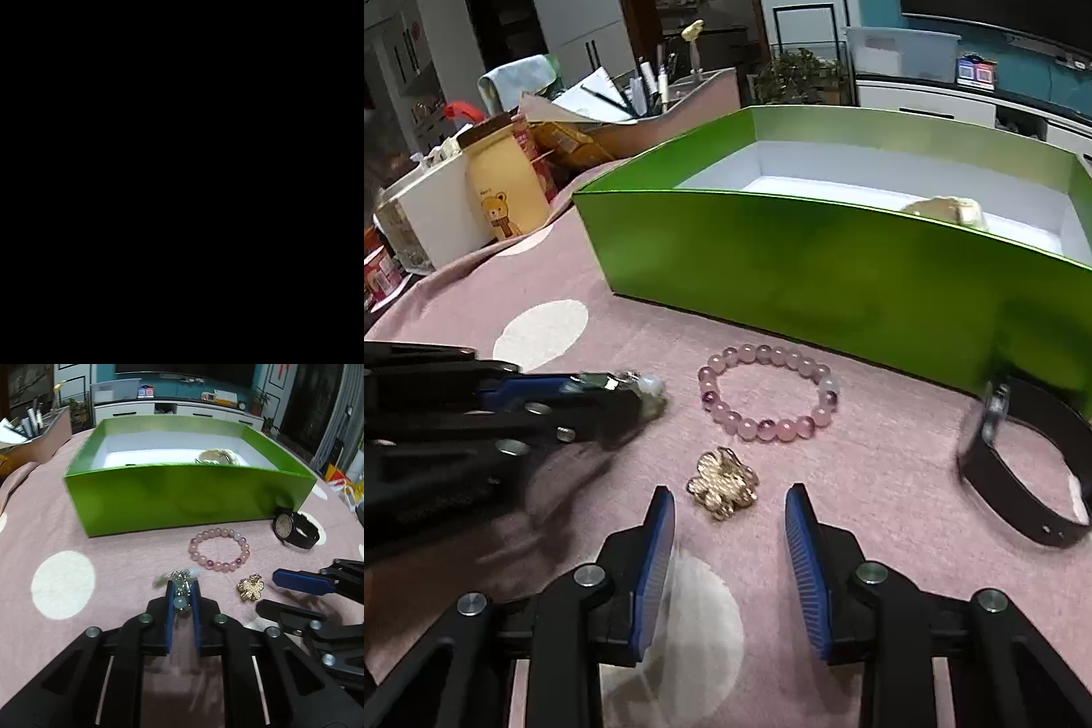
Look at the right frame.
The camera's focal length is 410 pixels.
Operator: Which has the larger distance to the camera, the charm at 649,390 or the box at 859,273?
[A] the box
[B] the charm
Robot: B
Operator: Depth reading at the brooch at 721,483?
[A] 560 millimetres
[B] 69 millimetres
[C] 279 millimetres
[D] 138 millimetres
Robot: D
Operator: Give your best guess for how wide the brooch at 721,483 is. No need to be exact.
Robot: 24 millimetres
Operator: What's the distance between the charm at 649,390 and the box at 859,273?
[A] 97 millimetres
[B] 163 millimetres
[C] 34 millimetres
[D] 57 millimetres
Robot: A
